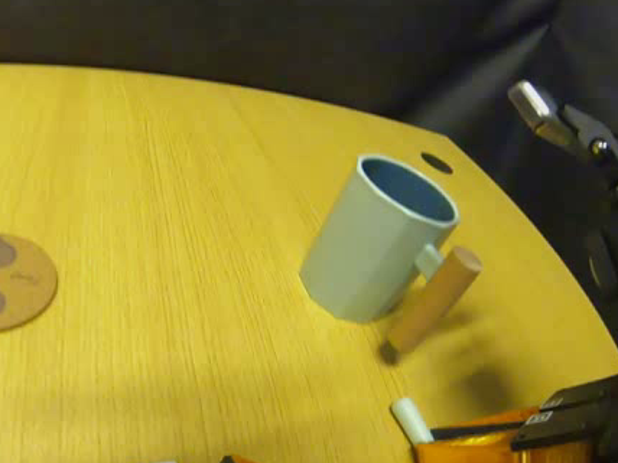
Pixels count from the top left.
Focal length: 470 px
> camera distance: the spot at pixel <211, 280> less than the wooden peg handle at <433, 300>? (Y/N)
N
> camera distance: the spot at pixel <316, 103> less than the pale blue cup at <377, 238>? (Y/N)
N
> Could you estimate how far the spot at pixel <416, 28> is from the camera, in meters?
0.694 meters
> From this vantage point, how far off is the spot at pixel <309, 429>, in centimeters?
24.1 centimeters
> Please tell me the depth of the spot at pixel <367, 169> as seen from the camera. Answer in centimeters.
31.7 centimeters
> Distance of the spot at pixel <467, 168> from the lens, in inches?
29.1 inches
